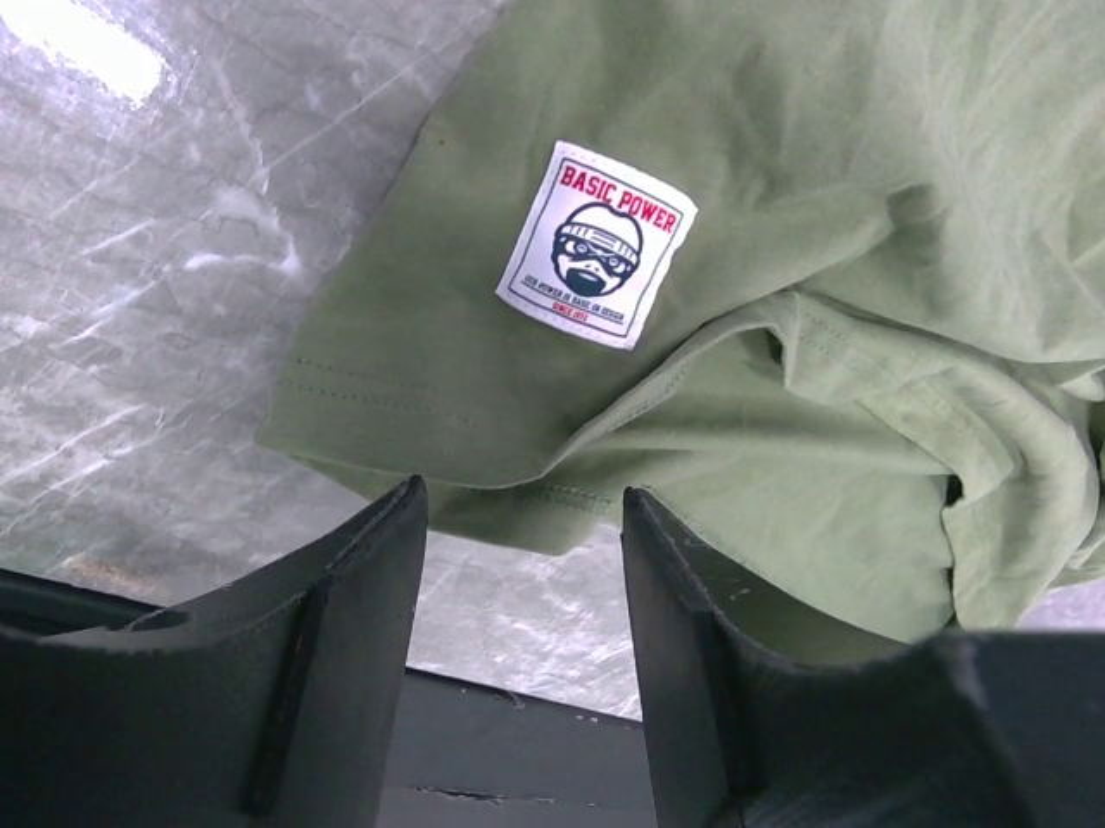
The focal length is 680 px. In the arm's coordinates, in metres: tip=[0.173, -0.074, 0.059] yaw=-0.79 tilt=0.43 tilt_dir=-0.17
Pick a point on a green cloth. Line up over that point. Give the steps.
Green cloth: at (876, 326)
Spot straight below the gripper: (473, 395)
Offset right in the image ≈ 0.124 m
Offset up in the image ≈ 0.003 m
Image right, in the arm's axes = (cos(yaw), sin(yaw)) = (cos(-0.79), sin(-0.79)) = (0.704, -0.710)
Image up, in the arm's axes = (-sin(yaw), cos(yaw)) = (0.710, 0.704)
Move = offset right × image right + offset up × image up = 0.124 × (0.704, -0.710) + 0.003 × (0.710, 0.704) = (0.089, -0.086) m
New position = tip + move = (0.173, -0.074) + (0.089, -0.086) = (0.262, -0.160) m
Length of the move = √(0.089² + (-0.086)²) = 0.124 m
Lined up before moving (within 0.02 m)? 0.124 ≥ 0.02, so no
